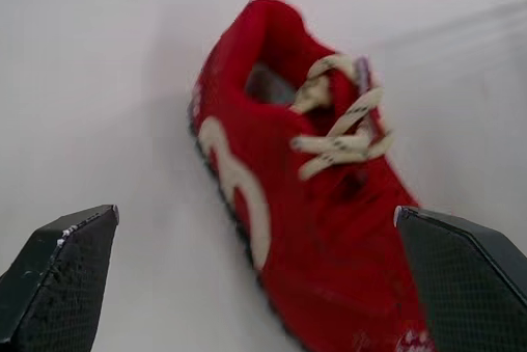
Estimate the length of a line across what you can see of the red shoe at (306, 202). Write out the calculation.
Actual size ≈ 6.4 cm
Edges: (244, 231), (389, 165)
Size in pixels = √((389 - 244)² + (231 - 165)²) = 159 px
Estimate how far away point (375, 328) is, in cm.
14.3
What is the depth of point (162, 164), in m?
0.192
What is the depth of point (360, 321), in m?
0.145
